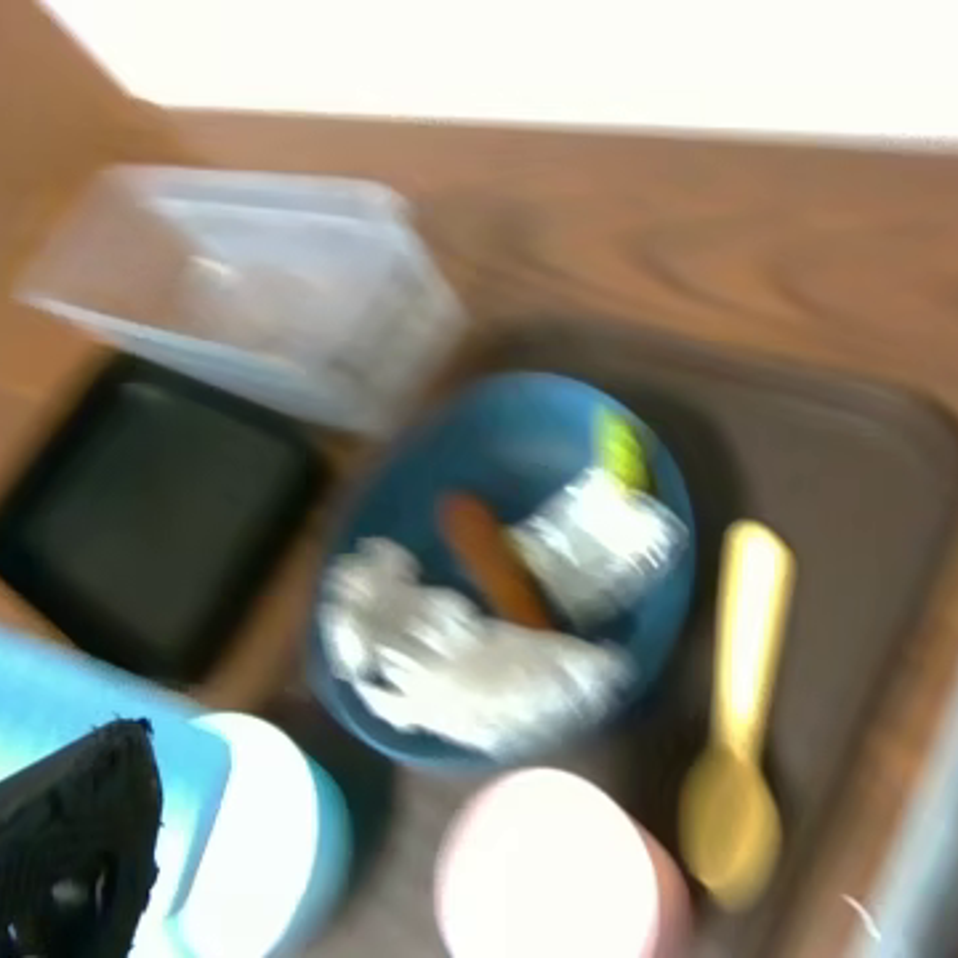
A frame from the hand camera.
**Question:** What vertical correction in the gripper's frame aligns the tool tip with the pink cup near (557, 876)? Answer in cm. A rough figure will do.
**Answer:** 18 centimetres down

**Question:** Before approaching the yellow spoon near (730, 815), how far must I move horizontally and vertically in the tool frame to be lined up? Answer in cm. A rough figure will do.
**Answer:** 7 centimetres right / 20 centimetres down

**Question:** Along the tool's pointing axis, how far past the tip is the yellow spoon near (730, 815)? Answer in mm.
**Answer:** 194 millimetres

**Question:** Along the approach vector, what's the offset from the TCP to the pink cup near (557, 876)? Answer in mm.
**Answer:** 142 millimetres

